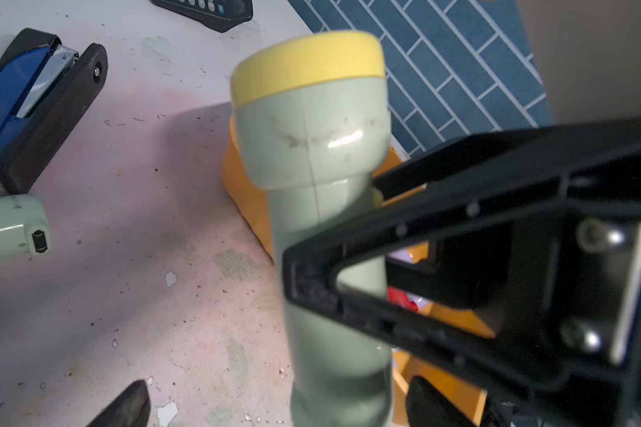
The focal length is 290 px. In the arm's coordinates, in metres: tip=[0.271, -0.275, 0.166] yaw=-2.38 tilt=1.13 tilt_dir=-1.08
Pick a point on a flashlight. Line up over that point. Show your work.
Flashlight: pixel (320, 143)
Where the gripper would land: (170, 403)
Error right in the image: about -0.014 m (as if seen from straight overhead; perspective puts the point's pixel right of the landing spot)
Error up in the image: about 0.052 m
Image right, in the arm's axes = (cos(yaw), sin(yaw)) = (cos(-2.38), sin(-2.38)) = (-0.724, -0.690)
Image up, in the arm's axes = (-sin(yaw), cos(yaw)) = (0.690, -0.724)
Move = error right * image right + error up * image up = -0.014 * (-0.724, -0.690) + 0.052 * (0.690, -0.724) = (0.046, -0.028) m
Target = tip + move = (0.271, -0.275) + (0.046, -0.028) = (0.317, -0.303) m
Length of the move = sqrt(0.046^2 + (-0.028)^2) = 0.054 m
Already lined up (within 0.02 m)? 0.054 >= 0.02, so no
